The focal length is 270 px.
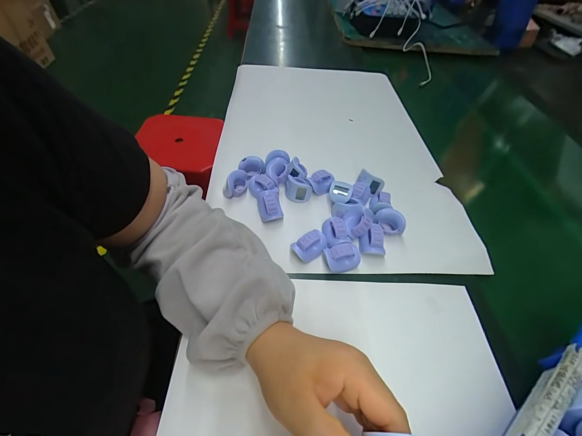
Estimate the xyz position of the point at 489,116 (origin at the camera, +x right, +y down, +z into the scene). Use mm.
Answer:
(1155, -591, 1576)

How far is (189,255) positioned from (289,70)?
24.11 inches

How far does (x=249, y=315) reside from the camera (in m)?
0.21

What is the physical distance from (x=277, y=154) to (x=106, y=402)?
13.61 inches

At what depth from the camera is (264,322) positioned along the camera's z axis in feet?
0.70

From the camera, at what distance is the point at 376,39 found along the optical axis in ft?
2.52

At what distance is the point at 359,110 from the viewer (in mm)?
792

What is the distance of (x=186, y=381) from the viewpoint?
242 mm

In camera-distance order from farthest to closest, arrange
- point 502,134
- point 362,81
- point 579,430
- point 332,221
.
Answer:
point 502,134, point 362,81, point 332,221, point 579,430

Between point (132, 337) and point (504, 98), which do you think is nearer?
point (132, 337)

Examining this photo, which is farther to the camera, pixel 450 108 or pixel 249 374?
pixel 450 108

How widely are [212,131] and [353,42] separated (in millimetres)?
506

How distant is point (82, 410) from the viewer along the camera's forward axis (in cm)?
24.9

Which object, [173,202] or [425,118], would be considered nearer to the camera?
[173,202]

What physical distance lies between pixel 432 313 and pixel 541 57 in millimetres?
1408

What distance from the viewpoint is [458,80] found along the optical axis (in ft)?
3.19

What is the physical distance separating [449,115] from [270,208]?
47.53 inches

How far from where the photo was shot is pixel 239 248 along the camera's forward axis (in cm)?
27.1

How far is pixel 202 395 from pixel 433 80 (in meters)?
1.12

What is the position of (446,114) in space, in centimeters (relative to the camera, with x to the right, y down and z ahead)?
(68.0, -45.3, 118.1)

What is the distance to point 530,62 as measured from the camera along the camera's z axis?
1.15 meters

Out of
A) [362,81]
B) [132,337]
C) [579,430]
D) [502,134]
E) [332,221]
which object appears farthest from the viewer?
[502,134]

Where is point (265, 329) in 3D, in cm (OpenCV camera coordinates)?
(-2.0, 8.8, 21.3)
